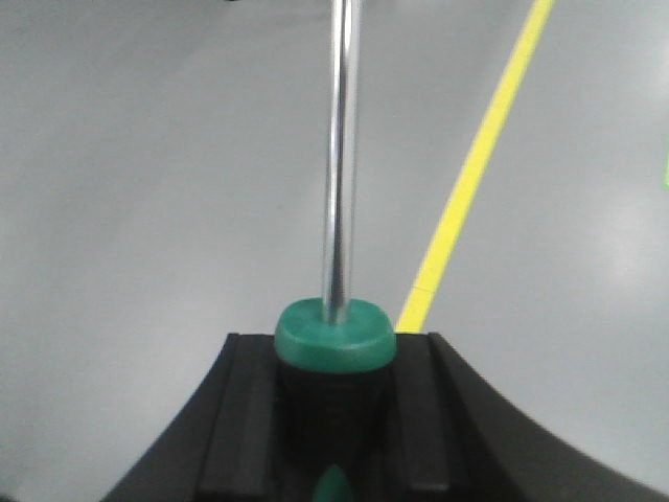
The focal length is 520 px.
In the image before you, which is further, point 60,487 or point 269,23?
point 269,23

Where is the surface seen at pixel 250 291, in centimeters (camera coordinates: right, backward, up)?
(-22.4, -142.2, -15.6)

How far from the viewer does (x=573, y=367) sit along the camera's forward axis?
118.8 centimetres

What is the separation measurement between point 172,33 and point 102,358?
54.78 inches

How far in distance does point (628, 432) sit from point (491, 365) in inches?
11.69

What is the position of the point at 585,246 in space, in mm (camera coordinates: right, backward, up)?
(657, -1360, -31)

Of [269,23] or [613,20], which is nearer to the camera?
[613,20]

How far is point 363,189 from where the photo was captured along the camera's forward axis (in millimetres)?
1523

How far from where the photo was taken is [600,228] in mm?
1385

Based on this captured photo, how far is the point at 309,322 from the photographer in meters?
0.106

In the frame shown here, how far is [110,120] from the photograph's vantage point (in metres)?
1.888

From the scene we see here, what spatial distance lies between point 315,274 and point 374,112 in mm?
645

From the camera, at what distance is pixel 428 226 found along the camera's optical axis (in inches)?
57.68

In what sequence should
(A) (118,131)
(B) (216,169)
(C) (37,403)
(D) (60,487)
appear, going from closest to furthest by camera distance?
(D) (60,487), (C) (37,403), (B) (216,169), (A) (118,131)

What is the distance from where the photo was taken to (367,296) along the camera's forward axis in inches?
53.70

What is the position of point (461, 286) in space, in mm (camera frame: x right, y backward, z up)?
(333, -1345, -134)

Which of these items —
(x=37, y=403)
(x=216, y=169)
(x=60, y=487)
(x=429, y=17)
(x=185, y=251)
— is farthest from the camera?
(x=429, y=17)

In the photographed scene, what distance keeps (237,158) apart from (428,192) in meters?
0.631

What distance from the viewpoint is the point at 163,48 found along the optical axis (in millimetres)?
2103

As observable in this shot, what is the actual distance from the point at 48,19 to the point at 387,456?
2739 millimetres

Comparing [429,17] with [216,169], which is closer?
[216,169]

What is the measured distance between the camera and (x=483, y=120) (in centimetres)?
166.9

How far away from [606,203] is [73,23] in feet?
7.237
